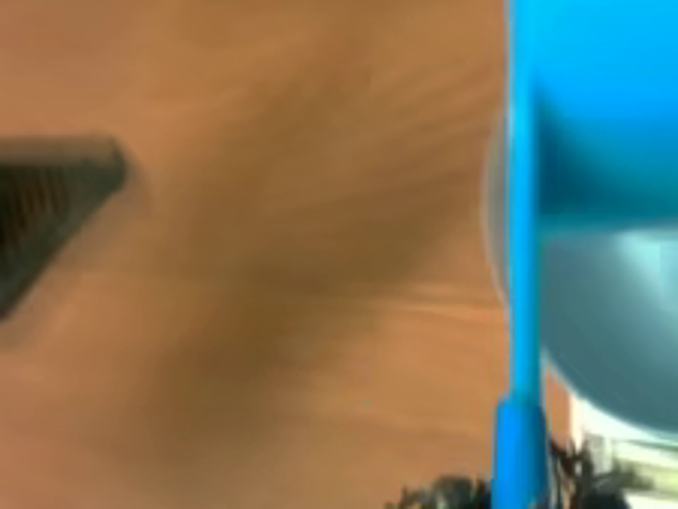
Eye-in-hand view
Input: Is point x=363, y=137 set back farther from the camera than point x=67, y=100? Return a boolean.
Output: False
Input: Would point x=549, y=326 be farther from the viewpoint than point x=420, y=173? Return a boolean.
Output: False
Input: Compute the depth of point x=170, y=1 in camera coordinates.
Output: 0.686 meters.
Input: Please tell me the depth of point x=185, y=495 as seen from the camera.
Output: 0.638 meters.
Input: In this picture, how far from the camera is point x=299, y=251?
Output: 0.586 meters.
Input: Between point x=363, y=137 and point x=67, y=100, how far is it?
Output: 0.289 meters.
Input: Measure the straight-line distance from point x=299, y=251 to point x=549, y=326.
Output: 0.232 meters.
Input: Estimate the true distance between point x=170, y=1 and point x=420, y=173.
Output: 0.255 meters.
